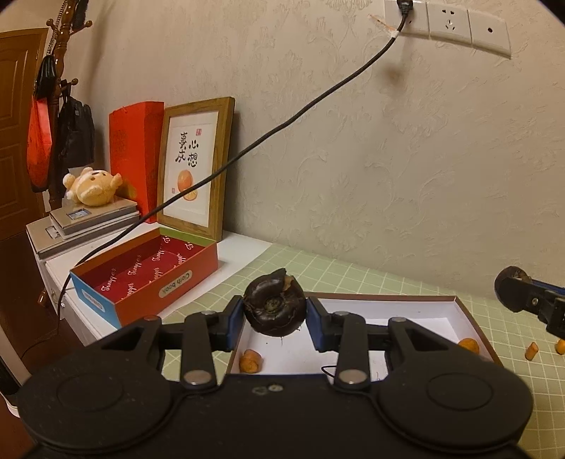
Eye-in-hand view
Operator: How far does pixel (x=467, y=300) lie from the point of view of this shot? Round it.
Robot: approximately 15 in
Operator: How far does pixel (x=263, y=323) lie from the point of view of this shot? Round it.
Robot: approximately 5 in
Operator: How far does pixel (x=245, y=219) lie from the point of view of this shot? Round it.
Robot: approximately 26 in
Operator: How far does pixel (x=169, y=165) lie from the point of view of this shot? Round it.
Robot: approximately 26 in
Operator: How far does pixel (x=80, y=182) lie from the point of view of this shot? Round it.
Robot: approximately 24 in
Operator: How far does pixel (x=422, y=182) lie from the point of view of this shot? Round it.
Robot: approximately 17 in
